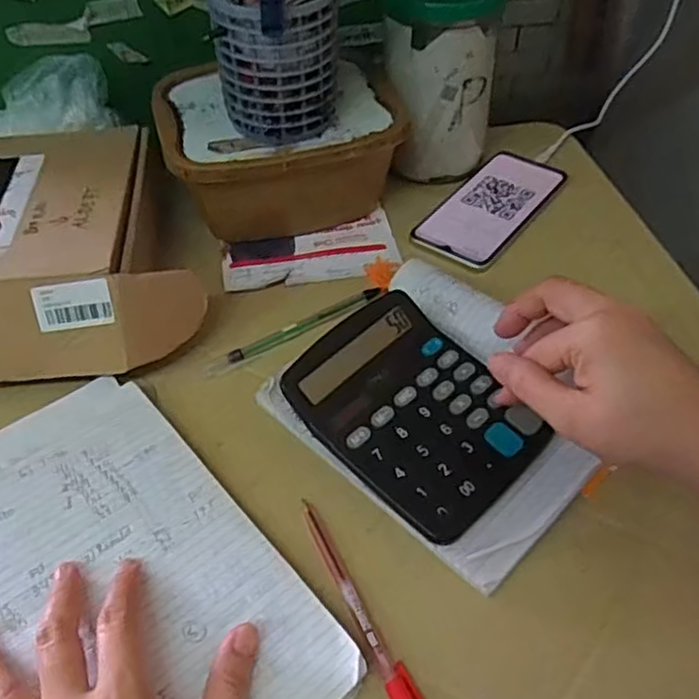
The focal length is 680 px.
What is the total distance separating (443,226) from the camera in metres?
0.575

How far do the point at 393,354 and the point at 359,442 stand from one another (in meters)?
0.070

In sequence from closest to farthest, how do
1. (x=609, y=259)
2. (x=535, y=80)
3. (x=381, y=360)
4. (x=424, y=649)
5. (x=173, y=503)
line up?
(x=424, y=649) < (x=173, y=503) < (x=381, y=360) < (x=609, y=259) < (x=535, y=80)

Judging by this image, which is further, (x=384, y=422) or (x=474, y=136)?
(x=474, y=136)

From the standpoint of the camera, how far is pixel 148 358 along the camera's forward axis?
0.466m

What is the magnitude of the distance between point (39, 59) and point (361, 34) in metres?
0.291

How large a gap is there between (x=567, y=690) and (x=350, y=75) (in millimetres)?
485

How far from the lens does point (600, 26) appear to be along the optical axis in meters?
1.508

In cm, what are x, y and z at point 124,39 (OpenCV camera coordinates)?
(-19.9, -27.5, 60.2)

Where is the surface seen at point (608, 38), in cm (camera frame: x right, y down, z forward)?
(56.9, -68.5, 150.0)

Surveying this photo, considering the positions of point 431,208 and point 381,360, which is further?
point 431,208

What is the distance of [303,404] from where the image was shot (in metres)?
0.423

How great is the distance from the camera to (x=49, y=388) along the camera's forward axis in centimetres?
46.8

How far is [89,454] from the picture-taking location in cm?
42.2

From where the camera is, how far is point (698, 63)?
1.099 m

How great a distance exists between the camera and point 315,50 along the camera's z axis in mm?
480

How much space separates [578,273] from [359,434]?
0.986 feet

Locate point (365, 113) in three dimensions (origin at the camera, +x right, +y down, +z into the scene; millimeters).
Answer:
(13, -191, 549)

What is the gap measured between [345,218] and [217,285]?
0.131 m

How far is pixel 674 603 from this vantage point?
1.205ft

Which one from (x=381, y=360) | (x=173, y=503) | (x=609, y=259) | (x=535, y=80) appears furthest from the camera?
(x=535, y=80)

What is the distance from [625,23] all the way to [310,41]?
1.255 m

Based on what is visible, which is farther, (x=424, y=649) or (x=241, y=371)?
(x=241, y=371)
